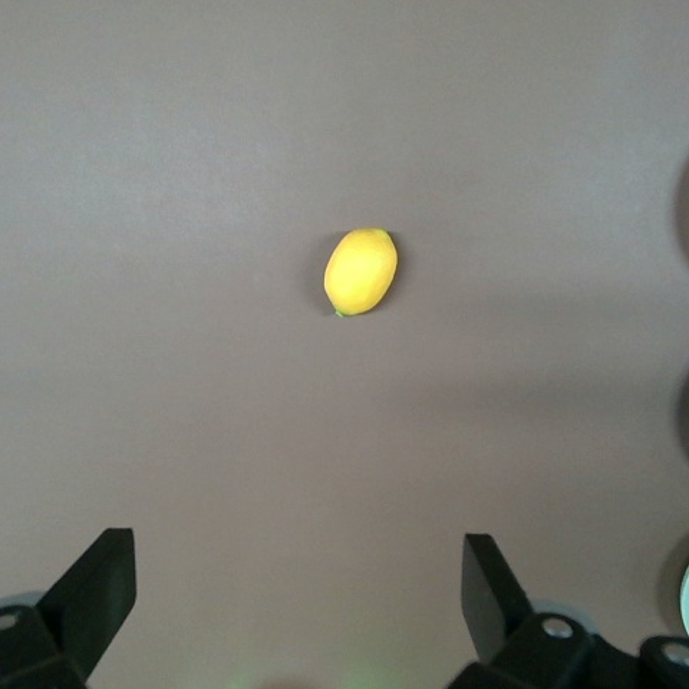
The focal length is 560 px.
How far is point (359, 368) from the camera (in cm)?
59.5
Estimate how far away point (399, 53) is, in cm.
52.9
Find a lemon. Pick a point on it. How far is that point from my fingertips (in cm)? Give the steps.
Where the fingertips would meet: at (299, 561), depth ~ 16.4 cm
Lemon: at (363, 259), depth ~ 51.5 cm
Ahead = object depth - fingertip depth = 51.5 - 16.4 = 35.1 cm
Right of the fingertips ~ 3.7 cm
Down from the fingertips ~ -14.7 cm
Total distance = sqrt(ahead**2 + right**2 + down**2) = sqrt(35.1**2 + 3.7**2 + (-14.7)**2) = 38.2 cm
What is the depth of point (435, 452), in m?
0.61
